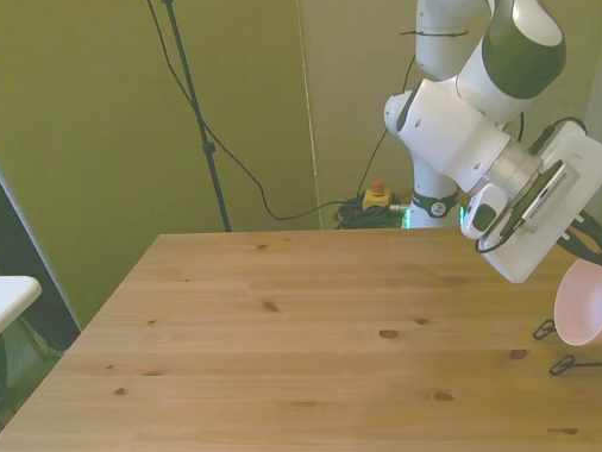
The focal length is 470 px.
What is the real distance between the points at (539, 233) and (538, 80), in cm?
17.7
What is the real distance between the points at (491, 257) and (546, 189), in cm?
10.5
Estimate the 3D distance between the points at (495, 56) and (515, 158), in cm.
11.5
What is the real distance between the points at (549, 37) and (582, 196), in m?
0.185
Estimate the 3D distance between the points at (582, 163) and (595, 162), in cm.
1.5
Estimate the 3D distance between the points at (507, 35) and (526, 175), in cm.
15.4
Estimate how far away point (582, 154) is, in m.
0.565
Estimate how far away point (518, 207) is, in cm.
57.3
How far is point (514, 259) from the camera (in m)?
0.585
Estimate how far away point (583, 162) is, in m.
0.566
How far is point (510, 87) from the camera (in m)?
0.537
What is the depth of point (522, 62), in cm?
51.2
